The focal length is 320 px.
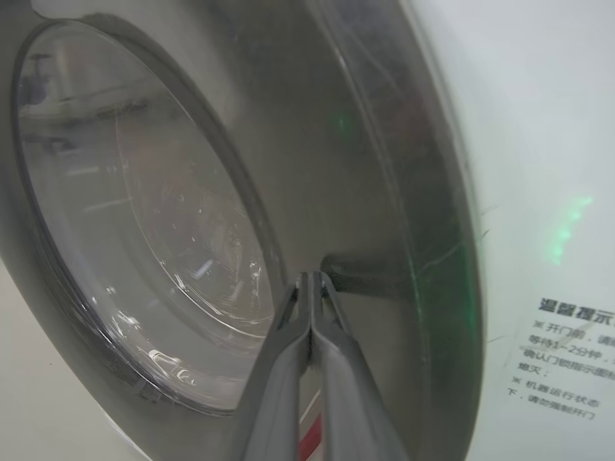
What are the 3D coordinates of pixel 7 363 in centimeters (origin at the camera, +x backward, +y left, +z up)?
(-74.7, 77.0, -34.4)

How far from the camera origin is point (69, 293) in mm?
301

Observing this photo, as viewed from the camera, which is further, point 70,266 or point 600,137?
point 70,266

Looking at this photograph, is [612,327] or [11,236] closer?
[612,327]

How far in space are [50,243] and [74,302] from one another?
0.208 feet

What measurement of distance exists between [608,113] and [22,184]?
1.216ft

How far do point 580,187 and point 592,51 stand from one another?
36 millimetres

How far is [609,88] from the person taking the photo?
3.09 inches

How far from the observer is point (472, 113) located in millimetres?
100

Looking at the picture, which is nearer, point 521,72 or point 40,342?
point 521,72

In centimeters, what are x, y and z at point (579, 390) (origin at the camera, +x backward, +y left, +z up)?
(-11.1, -9.8, -5.8)

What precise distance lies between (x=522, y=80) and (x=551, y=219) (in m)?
0.04

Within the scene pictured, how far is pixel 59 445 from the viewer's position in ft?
1.85

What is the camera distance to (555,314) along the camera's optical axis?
0.11m

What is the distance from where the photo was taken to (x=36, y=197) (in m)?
0.27

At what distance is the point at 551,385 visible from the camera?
0.12 metres

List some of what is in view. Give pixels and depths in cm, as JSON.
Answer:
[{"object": "washing machine", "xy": [563, 127], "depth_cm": 8.7}]

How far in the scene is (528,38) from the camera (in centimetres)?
8.3
